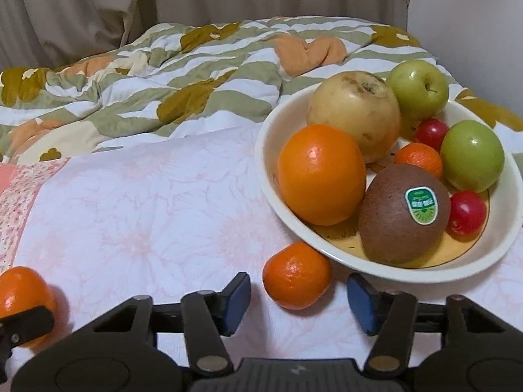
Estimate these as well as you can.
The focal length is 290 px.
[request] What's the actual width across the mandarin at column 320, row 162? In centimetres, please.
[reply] Approx. 5.0 cm
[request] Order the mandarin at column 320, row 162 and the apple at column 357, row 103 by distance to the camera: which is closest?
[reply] The mandarin
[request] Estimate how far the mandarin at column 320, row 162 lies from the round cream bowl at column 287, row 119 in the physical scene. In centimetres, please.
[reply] Approx. 8.6 cm
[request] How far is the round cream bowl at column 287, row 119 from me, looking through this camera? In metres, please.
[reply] Approx. 0.225 m
